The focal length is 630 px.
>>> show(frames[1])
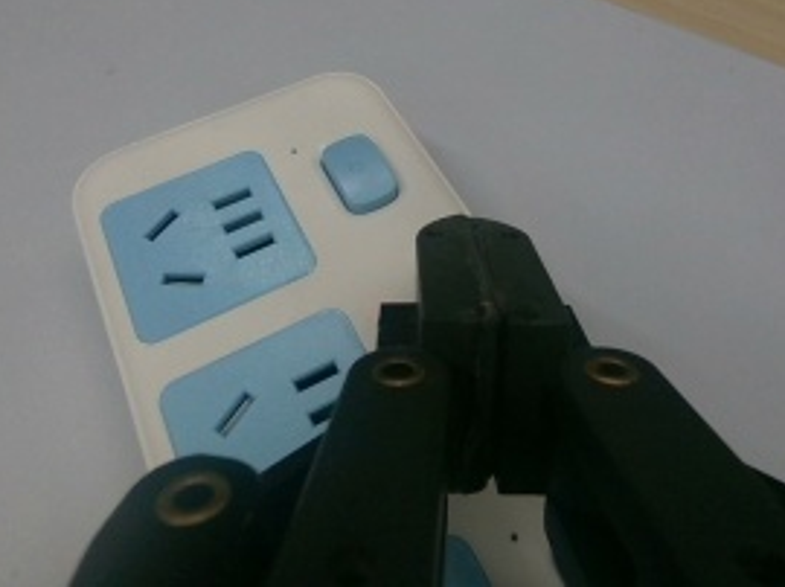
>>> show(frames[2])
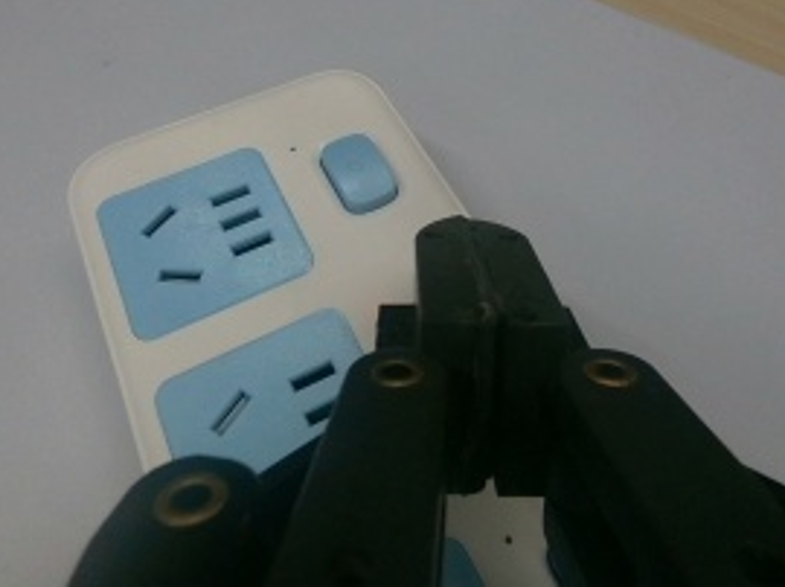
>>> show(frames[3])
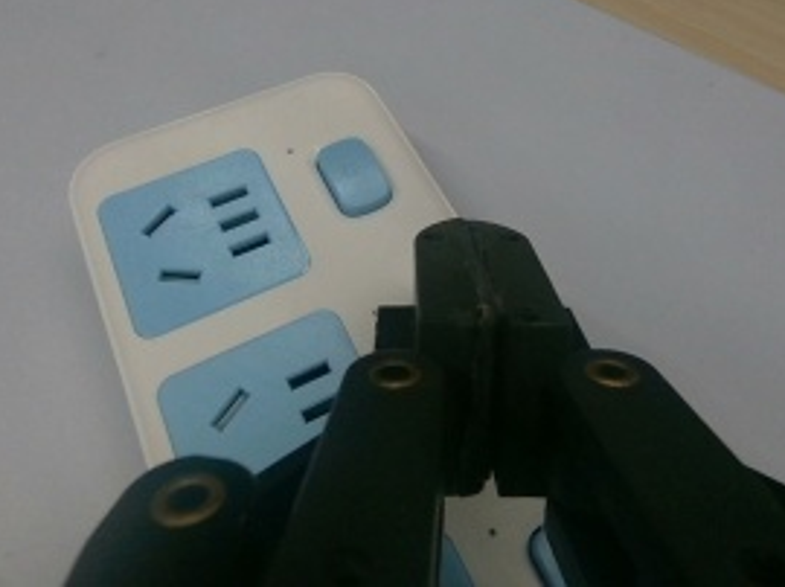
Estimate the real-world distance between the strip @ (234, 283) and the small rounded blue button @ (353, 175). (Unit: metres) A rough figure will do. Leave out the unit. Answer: 0.03
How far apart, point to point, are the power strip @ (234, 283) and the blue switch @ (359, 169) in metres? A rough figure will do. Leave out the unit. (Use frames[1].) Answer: 0.03
